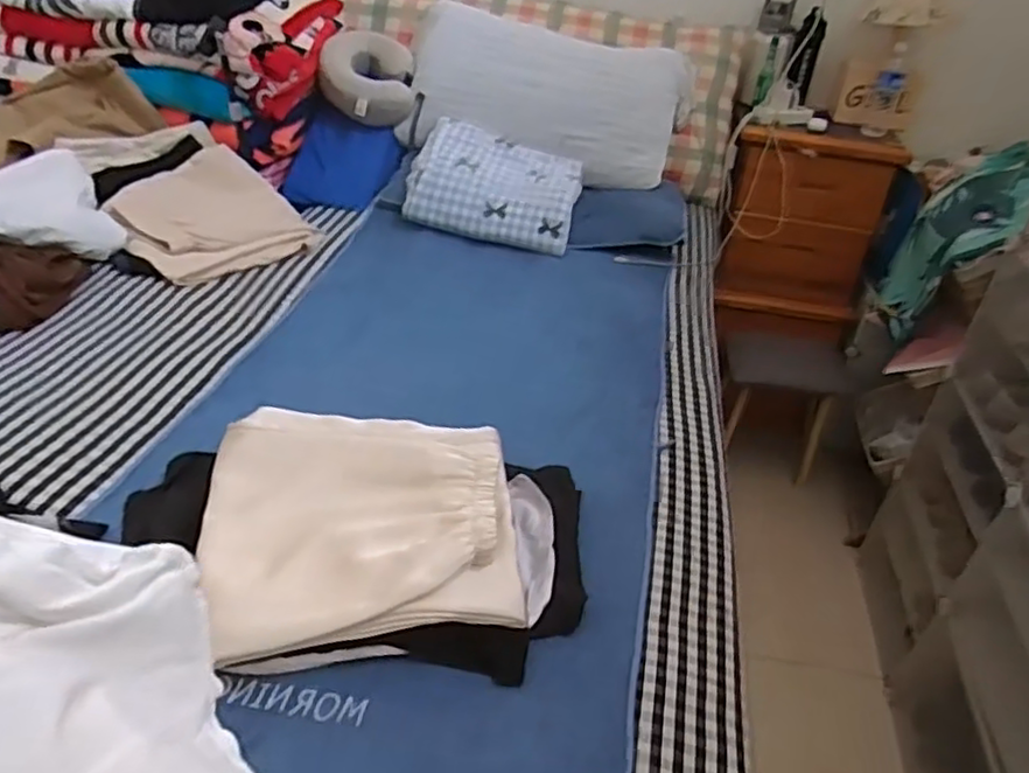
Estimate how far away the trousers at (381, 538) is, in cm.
80.4
